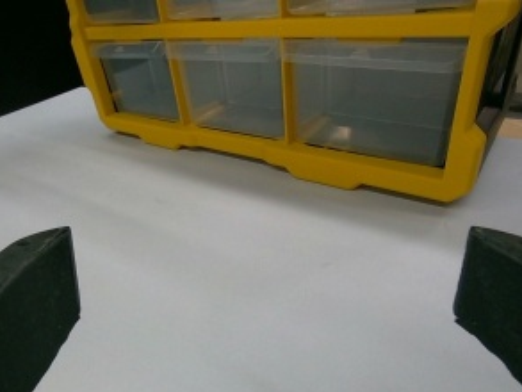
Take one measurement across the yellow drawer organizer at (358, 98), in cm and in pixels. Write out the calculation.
Real span ≈ 40.3 cm
Edges: (95, 100), (508, 100)
Span in the image = 508 − 95 = 413 px
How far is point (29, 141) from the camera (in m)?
0.502
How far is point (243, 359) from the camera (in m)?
0.183
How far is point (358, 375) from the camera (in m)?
0.168
